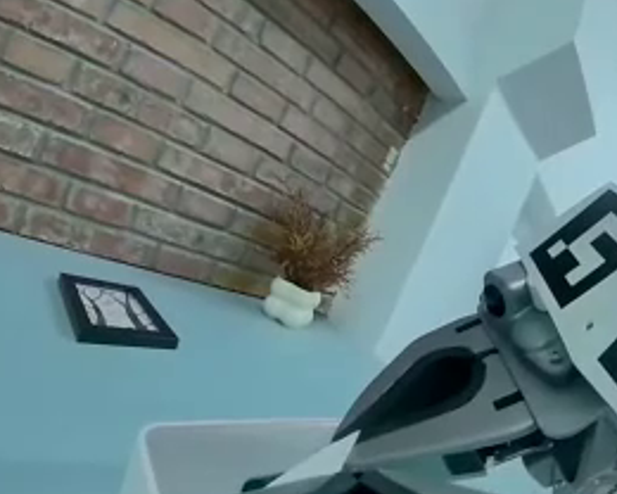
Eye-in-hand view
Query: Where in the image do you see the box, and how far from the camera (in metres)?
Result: (210, 461), 0.192 m
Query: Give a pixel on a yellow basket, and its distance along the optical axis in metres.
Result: I don't see the yellow basket anywhere in the frame.
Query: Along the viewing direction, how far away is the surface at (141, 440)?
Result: ~0.160 m.
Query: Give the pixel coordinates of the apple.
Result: I'd need a view that shows the apple, and this one doesn't.
